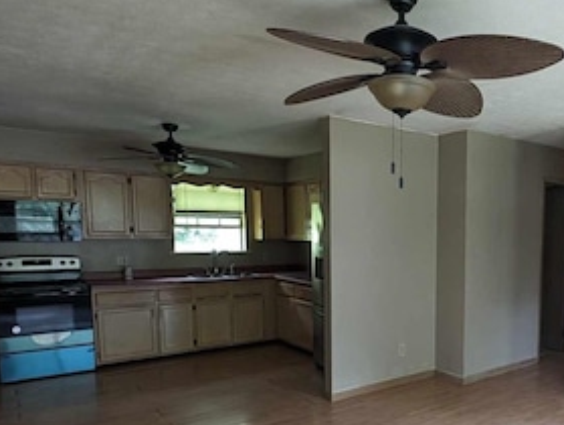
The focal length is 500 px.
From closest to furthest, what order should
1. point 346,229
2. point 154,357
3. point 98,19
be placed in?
point 98,19, point 346,229, point 154,357

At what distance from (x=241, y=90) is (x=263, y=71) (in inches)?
19.0

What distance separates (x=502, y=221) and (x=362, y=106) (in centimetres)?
191

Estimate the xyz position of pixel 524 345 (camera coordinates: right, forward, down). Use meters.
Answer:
(2.58, 4.73, 1.40)

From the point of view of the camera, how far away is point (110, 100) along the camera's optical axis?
14.2ft

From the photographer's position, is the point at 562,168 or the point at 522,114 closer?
the point at 522,114

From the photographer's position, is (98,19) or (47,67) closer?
(98,19)

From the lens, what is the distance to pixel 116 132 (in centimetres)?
581

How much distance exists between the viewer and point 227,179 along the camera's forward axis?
22.6 ft

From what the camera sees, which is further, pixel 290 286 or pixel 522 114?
pixel 290 286

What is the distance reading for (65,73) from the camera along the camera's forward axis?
3695 mm

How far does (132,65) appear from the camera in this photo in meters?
3.37

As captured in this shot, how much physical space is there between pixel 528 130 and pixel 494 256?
4.03ft

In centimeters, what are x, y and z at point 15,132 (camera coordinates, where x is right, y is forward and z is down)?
(-240, 600, -70)

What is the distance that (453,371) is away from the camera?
14.7 ft

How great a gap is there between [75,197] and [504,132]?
4446 mm

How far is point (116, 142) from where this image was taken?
20.8ft

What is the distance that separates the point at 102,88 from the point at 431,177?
271 cm

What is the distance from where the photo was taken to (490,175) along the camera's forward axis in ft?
14.9

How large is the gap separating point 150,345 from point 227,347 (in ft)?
2.77

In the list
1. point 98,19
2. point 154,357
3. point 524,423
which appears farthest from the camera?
point 154,357

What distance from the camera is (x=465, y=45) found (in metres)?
1.63

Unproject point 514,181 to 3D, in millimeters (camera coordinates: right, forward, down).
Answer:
(2354, 4682, -333)
